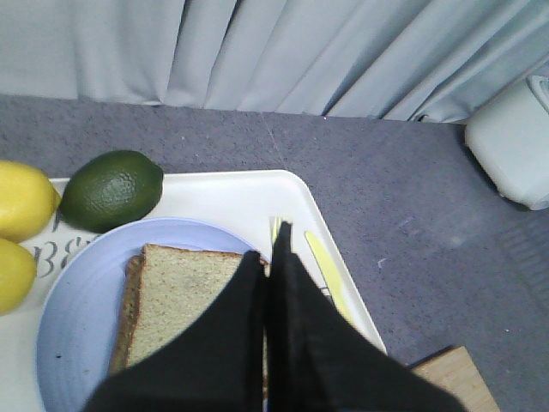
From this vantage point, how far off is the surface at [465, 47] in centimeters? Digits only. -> 62.8
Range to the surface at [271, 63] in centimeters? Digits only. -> 50.3
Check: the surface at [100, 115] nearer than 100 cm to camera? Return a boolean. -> true
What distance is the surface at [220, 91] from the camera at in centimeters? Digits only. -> 51.7
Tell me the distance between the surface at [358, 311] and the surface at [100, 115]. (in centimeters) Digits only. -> 35.7
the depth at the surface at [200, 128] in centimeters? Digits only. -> 52.6
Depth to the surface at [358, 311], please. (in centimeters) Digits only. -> 47.2
